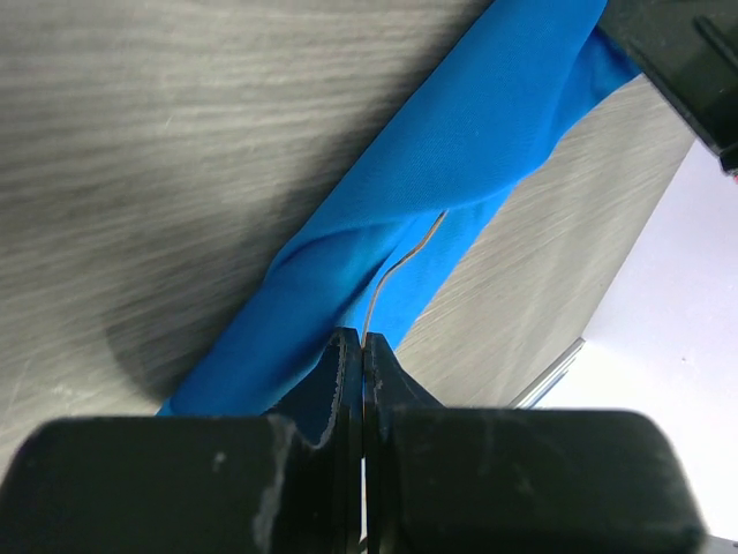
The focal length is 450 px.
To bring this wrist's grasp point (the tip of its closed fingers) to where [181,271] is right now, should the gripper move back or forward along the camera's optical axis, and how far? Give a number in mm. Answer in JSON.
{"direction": "back", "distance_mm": 28}

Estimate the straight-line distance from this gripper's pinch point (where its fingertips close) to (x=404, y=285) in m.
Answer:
0.030

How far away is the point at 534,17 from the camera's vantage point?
0.490 feet

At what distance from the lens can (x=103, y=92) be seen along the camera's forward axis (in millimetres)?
86

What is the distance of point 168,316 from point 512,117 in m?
0.125

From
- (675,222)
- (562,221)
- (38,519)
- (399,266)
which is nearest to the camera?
(38,519)

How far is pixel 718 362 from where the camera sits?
2.062 feet

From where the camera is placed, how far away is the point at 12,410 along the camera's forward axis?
107mm

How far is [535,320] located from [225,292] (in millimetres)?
369

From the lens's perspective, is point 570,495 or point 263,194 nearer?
point 570,495

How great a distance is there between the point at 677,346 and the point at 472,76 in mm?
689

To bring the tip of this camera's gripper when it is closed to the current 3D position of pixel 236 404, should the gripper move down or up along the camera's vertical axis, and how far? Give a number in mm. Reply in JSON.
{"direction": "down", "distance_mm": 19}

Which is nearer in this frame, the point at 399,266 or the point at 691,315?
the point at 399,266

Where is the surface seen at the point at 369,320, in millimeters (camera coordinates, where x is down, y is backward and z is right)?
(14, -159, 0)

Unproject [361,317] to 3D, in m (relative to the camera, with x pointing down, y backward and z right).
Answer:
(0.013, -0.151, -0.003)

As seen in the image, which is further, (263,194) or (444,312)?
(444,312)

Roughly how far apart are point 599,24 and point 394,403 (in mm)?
185

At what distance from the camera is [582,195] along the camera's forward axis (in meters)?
0.334

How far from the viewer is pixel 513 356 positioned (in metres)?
0.455

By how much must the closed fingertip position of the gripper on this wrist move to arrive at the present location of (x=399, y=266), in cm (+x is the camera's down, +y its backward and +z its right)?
(-2.3, -1.0, 1.4)

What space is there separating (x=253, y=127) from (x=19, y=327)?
0.070 metres

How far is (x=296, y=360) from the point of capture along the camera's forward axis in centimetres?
13.6

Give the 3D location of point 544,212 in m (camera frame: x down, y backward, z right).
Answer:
(-0.044, -0.297, 0.115)

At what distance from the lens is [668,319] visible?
656mm

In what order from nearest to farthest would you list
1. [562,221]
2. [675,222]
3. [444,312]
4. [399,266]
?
[399,266], [444,312], [562,221], [675,222]

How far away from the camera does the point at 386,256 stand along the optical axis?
14.7 cm

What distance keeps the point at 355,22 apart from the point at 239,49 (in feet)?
0.114
